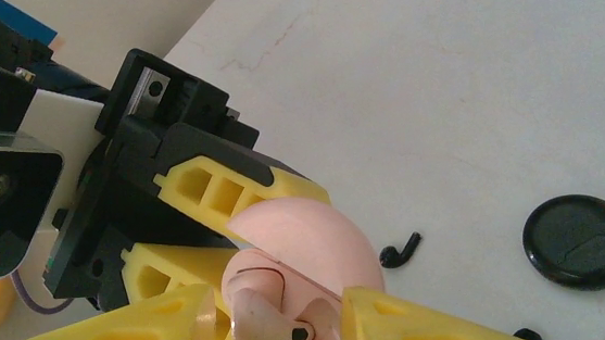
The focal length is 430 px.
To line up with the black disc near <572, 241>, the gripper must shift right.
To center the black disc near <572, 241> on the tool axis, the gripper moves 151 millimetres right and 66 millimetres down.
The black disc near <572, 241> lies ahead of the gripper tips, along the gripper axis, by 105 millimetres.
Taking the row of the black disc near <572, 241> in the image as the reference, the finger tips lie below it.
